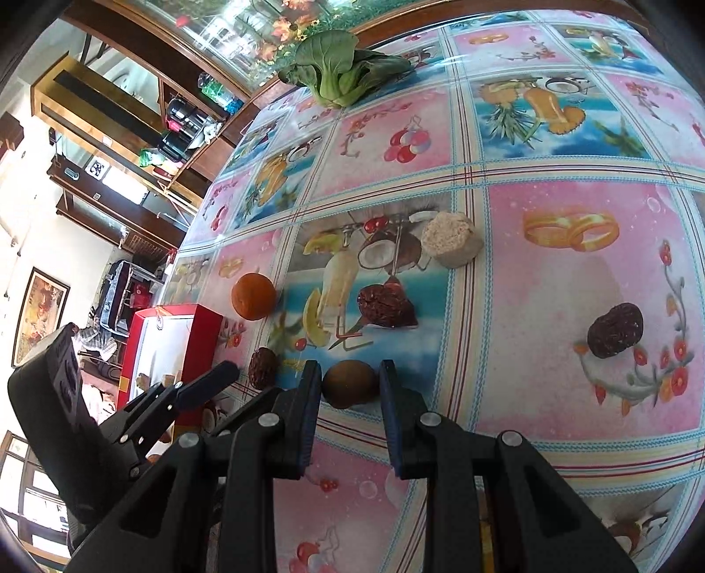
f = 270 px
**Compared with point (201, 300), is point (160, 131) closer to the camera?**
no

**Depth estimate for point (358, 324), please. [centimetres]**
around 14.6cm

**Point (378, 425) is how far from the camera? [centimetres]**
around 11.7cm

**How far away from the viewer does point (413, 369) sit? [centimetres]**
around 11.9cm

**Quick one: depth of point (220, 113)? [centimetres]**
around 109.5cm

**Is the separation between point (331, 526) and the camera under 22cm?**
yes

